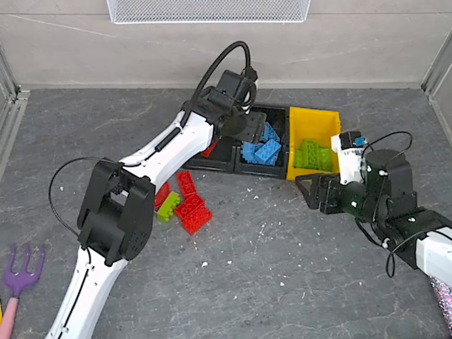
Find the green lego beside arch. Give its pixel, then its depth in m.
(171, 203), 0.971 m
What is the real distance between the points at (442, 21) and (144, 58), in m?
0.768
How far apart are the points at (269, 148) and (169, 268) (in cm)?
36.0
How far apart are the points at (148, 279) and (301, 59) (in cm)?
69.3
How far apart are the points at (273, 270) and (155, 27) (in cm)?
65.1
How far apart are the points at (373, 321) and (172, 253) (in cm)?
41.5
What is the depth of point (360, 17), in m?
1.092
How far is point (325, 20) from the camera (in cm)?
109.9
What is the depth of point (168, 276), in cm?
89.4
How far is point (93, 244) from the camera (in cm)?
64.1
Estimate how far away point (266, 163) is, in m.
1.031
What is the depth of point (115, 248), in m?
0.608
